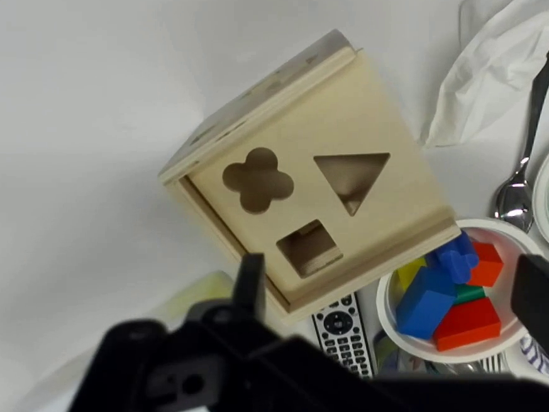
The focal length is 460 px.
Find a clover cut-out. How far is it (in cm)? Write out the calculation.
Pixel: (255, 178)
Endpoints: (244, 161), (271, 201)
Size in the image = sqrt((271 - 244)^2 + (201 - 161)^2) = 48 px
Real size ≈ 3.2 cm
Distance = focal length * real size / size in the image = 460 * 3.2 / 48 = 30.7 cm
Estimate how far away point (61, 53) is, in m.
0.395
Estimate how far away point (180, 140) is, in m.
0.426
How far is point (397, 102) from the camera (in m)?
0.410
